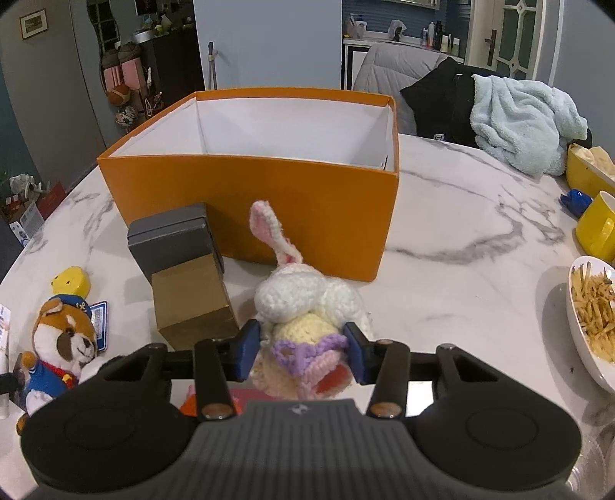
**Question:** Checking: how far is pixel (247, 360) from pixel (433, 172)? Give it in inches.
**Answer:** 16.2 in

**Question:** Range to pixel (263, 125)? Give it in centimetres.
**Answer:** 38.9 cm

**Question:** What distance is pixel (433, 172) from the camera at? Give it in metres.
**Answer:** 0.403 m

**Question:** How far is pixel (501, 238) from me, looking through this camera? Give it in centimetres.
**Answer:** 30.5 cm

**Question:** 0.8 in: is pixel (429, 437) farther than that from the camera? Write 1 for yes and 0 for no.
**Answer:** 1

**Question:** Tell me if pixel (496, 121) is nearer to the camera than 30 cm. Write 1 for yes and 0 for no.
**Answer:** 0

